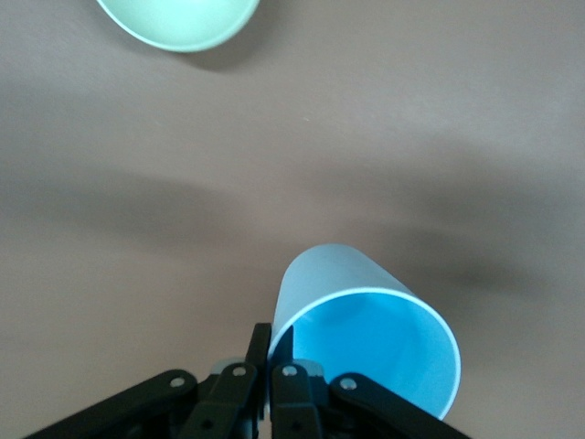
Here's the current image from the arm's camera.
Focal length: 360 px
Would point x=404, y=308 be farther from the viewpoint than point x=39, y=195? no
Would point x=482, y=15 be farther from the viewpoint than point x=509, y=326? no
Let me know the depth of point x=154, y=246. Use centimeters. 37.5
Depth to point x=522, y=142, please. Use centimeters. 39.2
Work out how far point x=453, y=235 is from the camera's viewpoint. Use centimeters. 41.5
